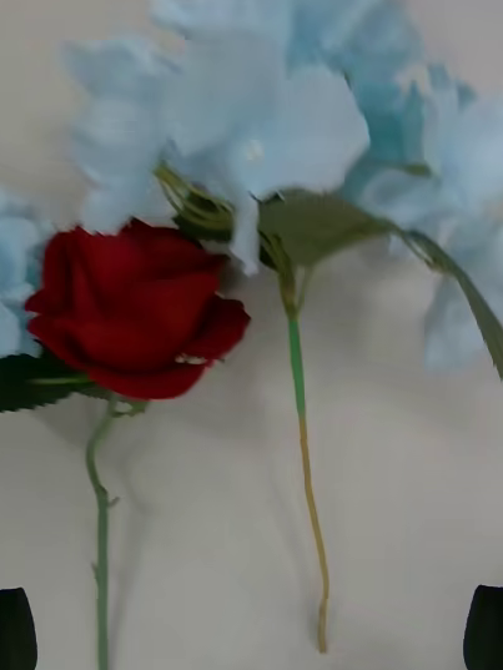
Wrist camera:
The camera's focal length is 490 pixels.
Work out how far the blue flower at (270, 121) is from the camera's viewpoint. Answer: 11.9 centimeters
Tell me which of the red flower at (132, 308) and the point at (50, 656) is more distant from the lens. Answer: The point at (50, 656)
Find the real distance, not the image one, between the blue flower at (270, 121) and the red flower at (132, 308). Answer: 9.3 centimeters
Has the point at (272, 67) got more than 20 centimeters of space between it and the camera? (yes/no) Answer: No
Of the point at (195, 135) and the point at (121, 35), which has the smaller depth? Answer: The point at (195, 135)
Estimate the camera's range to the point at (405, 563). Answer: 25.3 centimeters
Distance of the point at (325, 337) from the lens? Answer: 24.3 centimeters
